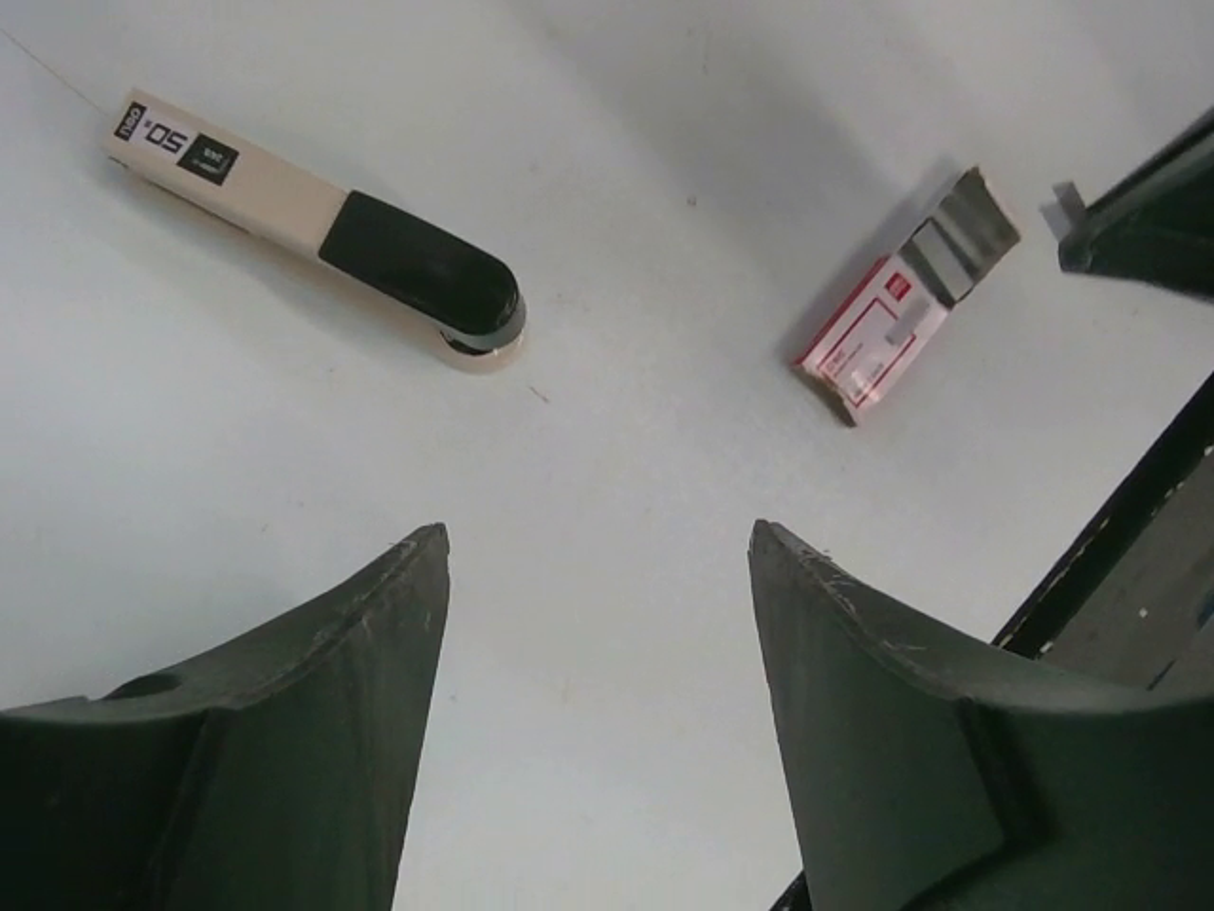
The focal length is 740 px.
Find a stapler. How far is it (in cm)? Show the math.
Location: (323, 219)
Edge pixels: (123, 106), (522, 332)
Size in the image = √((522 − 123)² + (332 − 106)²) = 459 px
True size ≈ 16.3 cm
Depth = focal length × true size / size in the image = 740 × 16.3 / 459 = 26.3 cm
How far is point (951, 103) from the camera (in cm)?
33.8
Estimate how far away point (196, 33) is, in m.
0.28
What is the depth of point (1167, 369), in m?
0.37
